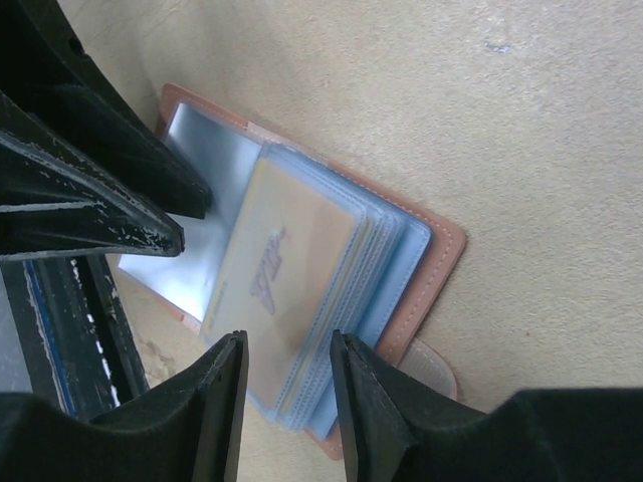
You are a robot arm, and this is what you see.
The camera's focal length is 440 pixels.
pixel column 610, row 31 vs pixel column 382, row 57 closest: pixel column 610, row 31
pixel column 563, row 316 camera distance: 12.9 cm
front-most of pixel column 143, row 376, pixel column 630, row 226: pixel column 630, row 226
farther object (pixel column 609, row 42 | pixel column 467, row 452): pixel column 609, row 42
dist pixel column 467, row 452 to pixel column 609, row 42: 12.1 cm
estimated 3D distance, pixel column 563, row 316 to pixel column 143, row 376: 22.5 cm
